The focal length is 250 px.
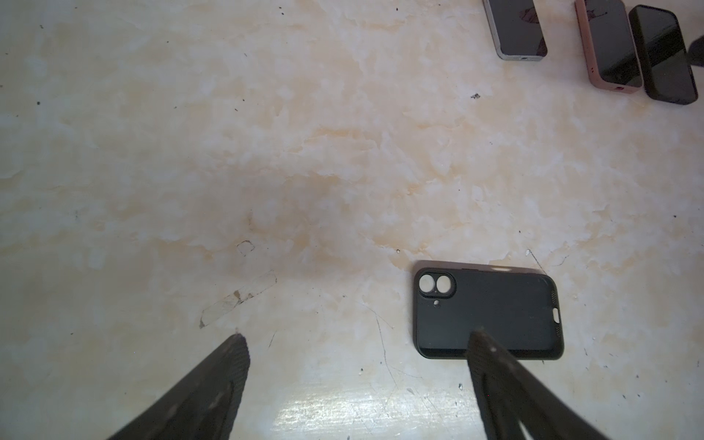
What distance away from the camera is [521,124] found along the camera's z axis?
30.0 centimetres

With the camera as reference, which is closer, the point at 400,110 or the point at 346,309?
the point at 346,309

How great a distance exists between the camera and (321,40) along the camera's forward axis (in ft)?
0.936

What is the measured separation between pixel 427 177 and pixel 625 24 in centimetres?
39.5

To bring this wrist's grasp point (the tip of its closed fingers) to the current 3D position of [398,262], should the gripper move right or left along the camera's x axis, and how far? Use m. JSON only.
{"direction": "right", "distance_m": 0.042}

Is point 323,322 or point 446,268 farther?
point 446,268

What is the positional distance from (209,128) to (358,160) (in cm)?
15.1

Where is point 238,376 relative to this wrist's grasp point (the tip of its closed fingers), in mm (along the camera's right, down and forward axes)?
(-42, 6, -5)

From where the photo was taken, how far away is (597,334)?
25.2 cm

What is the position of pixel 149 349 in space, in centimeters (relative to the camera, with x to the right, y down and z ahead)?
(-16.5, 10.4, 19.5)

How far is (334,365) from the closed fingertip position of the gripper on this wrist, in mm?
140

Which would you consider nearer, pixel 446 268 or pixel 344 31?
pixel 446 268

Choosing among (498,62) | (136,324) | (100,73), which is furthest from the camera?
(498,62)

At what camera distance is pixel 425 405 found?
0.214 metres

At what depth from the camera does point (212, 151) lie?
0.238 meters

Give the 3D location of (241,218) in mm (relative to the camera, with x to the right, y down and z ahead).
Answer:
(-106, 8, 228)

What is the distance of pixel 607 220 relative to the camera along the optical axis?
0.286 metres

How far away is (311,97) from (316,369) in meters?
0.248

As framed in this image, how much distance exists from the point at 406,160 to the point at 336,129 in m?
0.081

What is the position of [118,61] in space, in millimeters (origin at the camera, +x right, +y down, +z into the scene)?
(-238, -138, 244)

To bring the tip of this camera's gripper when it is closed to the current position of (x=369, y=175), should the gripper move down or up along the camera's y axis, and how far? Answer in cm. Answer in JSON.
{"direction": "up", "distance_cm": 8.5}

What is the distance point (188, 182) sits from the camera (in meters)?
0.228

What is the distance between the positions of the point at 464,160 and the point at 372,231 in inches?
5.21

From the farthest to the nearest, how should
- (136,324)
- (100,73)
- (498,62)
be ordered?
(498,62), (100,73), (136,324)

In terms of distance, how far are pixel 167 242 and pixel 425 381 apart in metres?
0.255

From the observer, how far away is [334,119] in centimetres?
26.5

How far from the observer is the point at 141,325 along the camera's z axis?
0.649ft
